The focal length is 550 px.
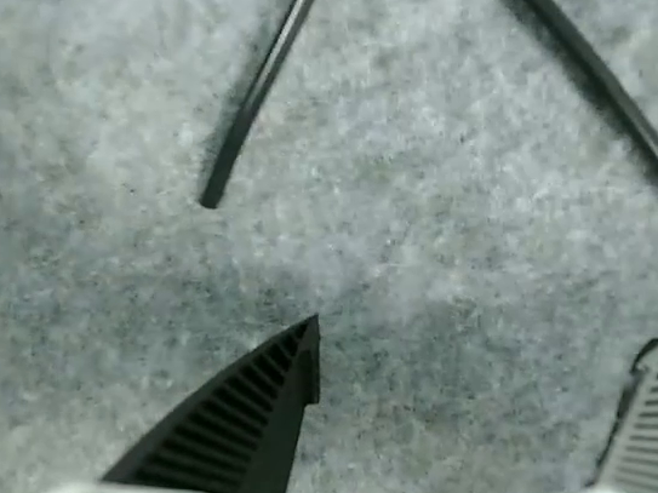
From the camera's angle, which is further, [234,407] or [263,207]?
[263,207]

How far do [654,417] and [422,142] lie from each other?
0.080 m

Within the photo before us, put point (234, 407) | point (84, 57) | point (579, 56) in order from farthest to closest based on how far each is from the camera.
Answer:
point (84, 57) > point (579, 56) > point (234, 407)

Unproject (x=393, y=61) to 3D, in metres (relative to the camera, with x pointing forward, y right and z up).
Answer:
(0.137, 0.016, 0.046)

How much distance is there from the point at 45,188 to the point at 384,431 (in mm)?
116

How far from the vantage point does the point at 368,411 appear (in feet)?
0.498

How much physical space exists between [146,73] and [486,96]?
0.088 metres

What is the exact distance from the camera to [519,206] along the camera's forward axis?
137 mm

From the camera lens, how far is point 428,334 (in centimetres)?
14.6

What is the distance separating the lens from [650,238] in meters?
0.134

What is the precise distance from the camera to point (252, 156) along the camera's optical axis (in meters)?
0.146

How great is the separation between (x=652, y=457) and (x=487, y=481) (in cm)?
7.7

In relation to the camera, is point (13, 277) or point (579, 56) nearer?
point (579, 56)

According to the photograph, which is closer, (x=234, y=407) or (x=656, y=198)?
(x=234, y=407)

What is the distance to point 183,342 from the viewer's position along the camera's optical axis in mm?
155

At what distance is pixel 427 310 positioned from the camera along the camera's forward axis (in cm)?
14.5

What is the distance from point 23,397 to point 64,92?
3.52 inches

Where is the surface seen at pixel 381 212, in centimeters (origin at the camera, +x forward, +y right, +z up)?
(14.2, 1.4, 0.9)

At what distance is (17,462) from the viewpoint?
16.9 cm

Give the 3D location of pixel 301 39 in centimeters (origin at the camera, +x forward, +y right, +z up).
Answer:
(14.0, -0.7, 5.2)

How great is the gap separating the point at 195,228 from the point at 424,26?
79 millimetres

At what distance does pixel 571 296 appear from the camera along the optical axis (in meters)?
0.139

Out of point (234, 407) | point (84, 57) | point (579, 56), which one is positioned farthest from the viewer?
point (84, 57)
